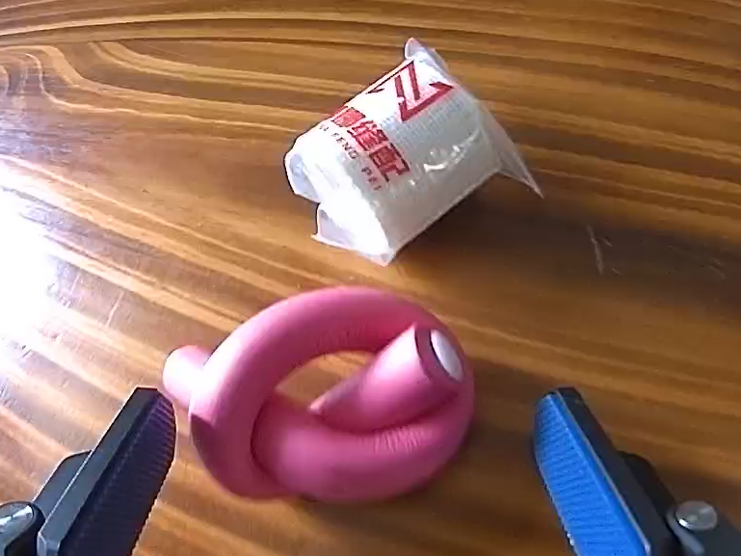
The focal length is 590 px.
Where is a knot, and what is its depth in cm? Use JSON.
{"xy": [336, 420], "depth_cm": 11.9}
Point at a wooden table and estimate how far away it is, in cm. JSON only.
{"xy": [654, 15], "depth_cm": 18.6}
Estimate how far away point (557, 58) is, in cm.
18.4
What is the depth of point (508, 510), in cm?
12.1
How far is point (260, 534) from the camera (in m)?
0.130
